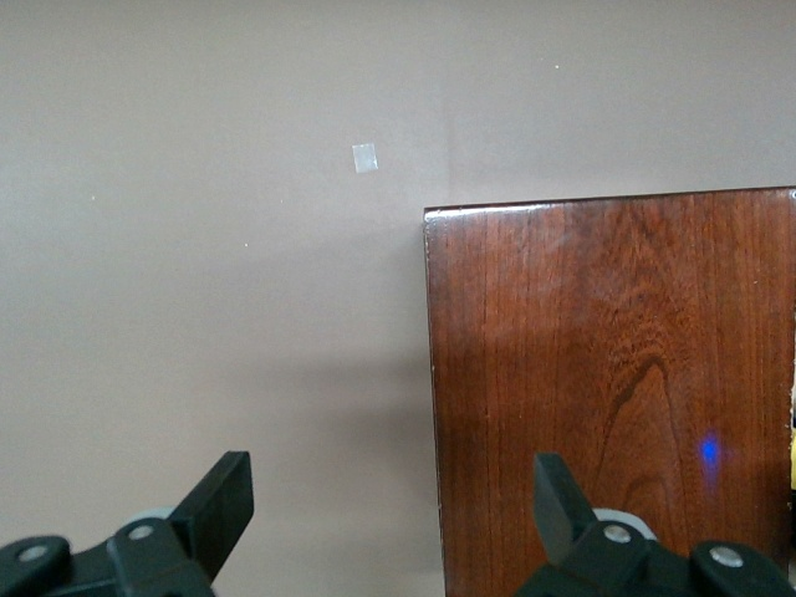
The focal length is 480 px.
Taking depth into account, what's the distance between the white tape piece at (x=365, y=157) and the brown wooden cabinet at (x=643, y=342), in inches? Roughly 13.6in.
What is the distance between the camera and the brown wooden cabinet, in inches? 13.2in.
